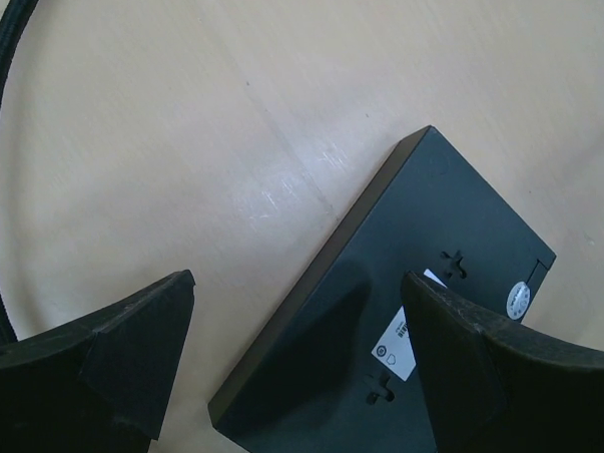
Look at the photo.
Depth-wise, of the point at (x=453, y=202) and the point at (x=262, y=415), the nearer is the point at (x=262, y=415).
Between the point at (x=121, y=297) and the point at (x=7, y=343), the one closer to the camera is the point at (x=7, y=343).
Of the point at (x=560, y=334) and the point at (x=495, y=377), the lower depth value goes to the point at (x=495, y=377).
